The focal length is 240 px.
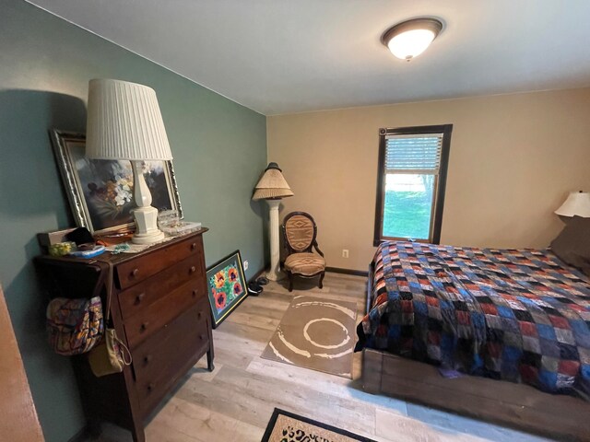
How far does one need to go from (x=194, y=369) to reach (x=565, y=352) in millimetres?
2337

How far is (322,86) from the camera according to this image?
2273 mm

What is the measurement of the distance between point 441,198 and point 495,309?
1.79 meters

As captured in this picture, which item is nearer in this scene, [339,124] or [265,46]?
[265,46]

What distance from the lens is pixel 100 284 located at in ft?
3.51

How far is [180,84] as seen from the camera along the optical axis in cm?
196

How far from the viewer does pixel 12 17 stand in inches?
41.5

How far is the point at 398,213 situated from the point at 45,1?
339cm

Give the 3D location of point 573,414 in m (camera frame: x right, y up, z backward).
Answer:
(1.52, -1.06, -1.31)

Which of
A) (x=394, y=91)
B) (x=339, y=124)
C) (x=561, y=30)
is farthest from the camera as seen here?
(x=339, y=124)

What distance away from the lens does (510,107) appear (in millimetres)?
2551

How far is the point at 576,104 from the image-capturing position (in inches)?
93.5

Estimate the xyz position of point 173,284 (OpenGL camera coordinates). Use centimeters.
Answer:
(-75, -39, -148)

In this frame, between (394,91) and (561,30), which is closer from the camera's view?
(561,30)

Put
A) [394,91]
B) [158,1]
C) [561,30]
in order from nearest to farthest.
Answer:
[158,1], [561,30], [394,91]

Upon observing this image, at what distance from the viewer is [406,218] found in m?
3.17

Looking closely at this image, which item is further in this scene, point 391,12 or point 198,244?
point 198,244

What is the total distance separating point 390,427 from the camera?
143 centimetres

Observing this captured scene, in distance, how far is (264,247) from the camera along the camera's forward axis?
3.66m

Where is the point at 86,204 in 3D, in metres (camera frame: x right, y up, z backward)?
(-1.16, 0.09, -1.34)

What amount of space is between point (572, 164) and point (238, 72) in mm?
3415

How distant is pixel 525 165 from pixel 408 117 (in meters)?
1.33

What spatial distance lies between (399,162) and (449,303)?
202cm
